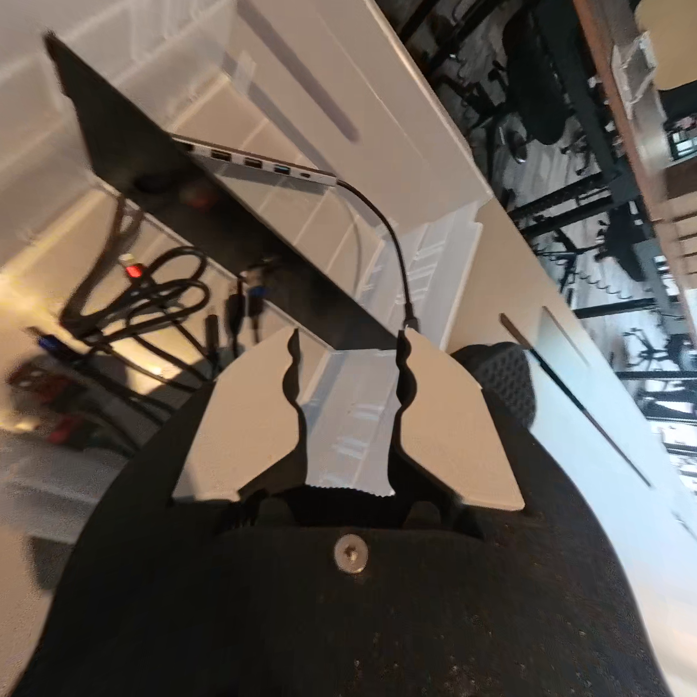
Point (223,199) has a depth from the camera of 134mm.
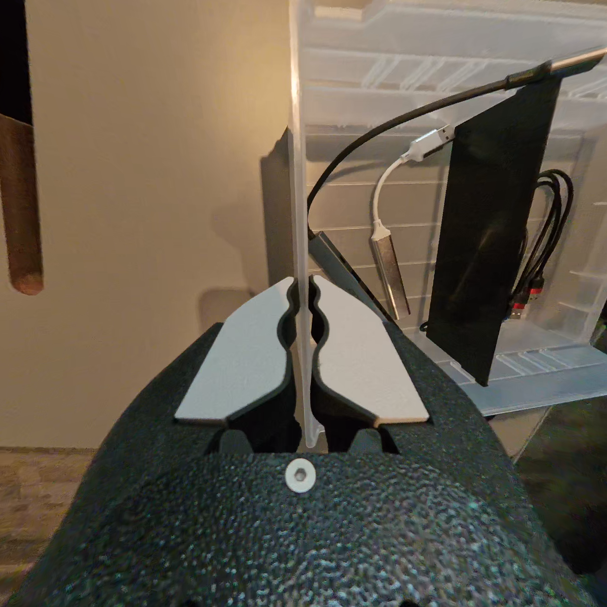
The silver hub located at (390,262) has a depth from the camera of 217mm.
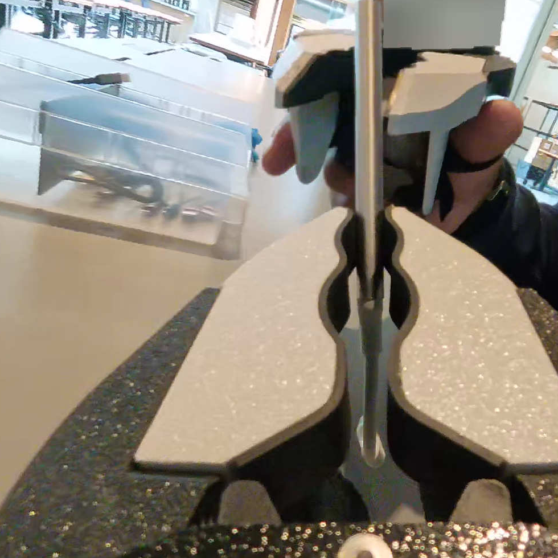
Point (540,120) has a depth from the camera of 4020mm.
